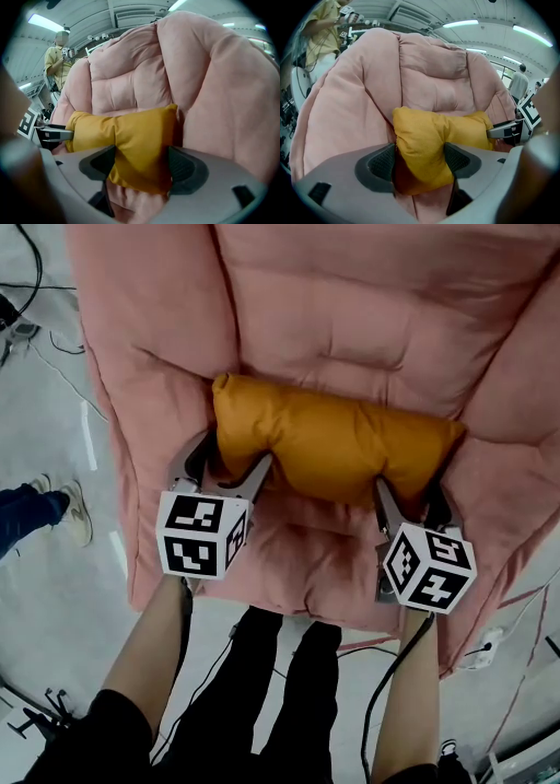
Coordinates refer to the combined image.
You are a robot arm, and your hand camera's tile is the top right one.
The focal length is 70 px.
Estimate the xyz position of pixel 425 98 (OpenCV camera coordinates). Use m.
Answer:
(0.015, -0.043, 0.217)

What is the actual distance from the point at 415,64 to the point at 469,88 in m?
0.265

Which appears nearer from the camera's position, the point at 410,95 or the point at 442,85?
the point at 410,95

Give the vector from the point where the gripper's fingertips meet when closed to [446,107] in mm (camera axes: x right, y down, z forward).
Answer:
(91, -71, 145)

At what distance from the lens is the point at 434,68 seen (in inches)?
8.80

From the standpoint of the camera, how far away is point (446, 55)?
209 mm

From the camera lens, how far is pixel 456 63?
0.233 m

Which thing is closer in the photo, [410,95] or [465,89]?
[410,95]

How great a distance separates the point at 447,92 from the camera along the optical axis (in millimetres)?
247

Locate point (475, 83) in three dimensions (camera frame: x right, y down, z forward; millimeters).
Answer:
(271, -143, 263)

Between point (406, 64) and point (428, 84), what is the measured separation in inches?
4.06

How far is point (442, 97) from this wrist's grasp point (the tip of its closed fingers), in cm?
18.4

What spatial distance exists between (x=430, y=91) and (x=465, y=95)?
6.89 inches

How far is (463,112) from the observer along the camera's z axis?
0.267 m

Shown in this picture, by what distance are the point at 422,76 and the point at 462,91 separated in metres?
0.189

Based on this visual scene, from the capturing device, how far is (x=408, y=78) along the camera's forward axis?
7.96 inches

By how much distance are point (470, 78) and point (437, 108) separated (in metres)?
0.255

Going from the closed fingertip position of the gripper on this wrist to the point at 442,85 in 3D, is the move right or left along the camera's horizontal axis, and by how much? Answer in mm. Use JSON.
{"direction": "right", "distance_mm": 74}

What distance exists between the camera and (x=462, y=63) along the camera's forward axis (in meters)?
0.246

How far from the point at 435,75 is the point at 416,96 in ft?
0.413

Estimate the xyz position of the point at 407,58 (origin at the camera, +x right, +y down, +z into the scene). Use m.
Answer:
(-0.049, -0.182, 0.191)

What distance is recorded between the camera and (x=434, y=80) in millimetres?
239

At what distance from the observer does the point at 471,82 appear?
0.920 feet
